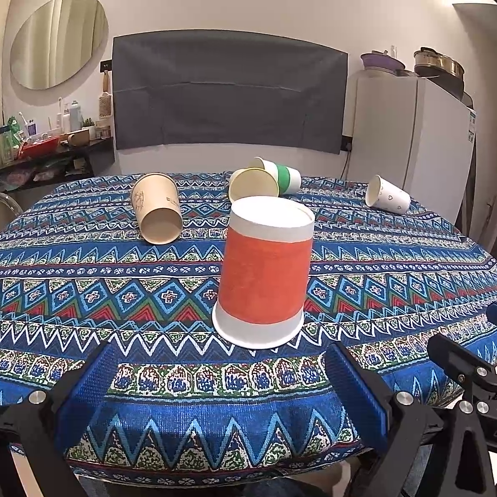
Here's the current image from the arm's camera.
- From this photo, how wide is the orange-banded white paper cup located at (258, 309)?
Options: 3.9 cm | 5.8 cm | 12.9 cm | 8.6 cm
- 5.8 cm
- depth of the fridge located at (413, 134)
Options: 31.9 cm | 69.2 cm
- 69.2 cm
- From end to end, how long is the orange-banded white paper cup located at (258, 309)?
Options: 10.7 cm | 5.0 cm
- 10.7 cm
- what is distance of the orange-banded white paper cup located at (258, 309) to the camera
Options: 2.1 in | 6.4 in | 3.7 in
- 6.4 in
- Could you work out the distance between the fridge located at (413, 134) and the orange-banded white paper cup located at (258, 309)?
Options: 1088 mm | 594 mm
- 1088 mm
